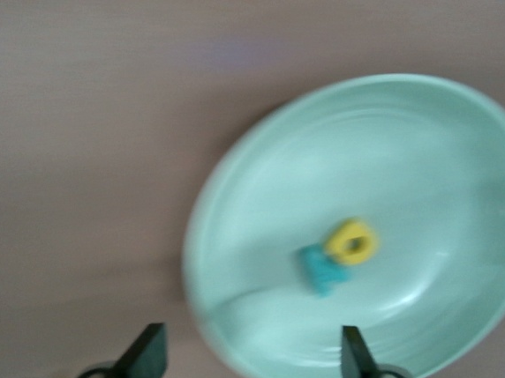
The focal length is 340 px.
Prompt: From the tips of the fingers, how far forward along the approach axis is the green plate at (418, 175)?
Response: roughly 4.2 cm

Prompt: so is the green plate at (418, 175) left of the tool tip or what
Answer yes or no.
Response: no

